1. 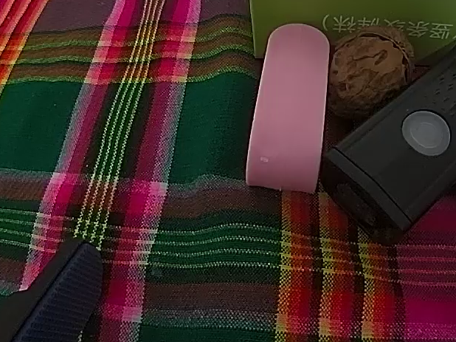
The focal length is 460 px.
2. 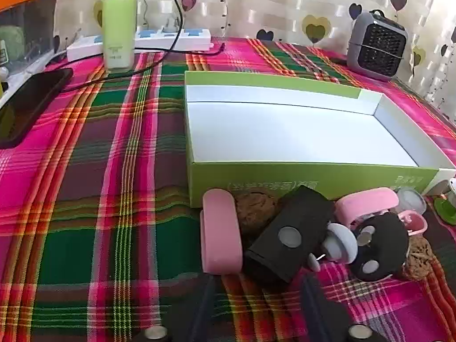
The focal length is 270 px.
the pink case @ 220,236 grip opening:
2.0 cm
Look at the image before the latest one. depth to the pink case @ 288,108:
11.5 cm
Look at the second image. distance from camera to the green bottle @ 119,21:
24.8 cm
